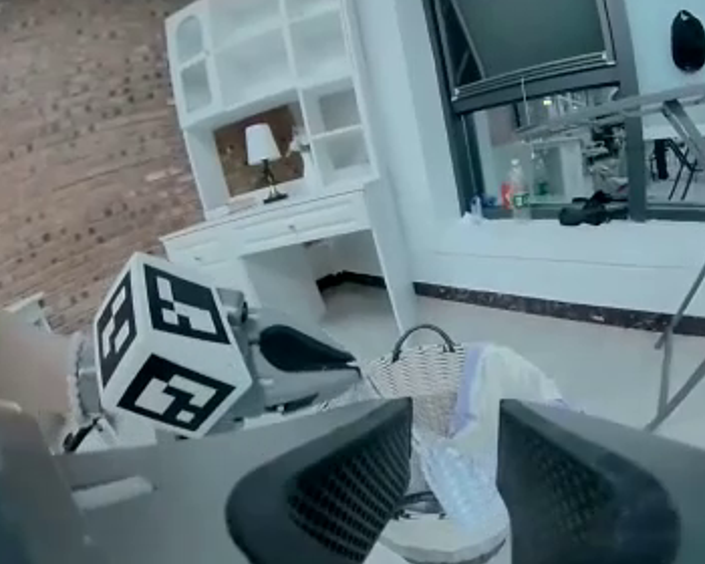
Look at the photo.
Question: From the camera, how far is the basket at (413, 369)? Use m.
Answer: ~0.665m

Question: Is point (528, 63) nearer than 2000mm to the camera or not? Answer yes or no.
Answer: yes

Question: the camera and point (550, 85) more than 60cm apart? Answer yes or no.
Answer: yes

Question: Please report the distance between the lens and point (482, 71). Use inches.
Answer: ~51.7in

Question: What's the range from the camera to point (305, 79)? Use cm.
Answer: ~128.7cm

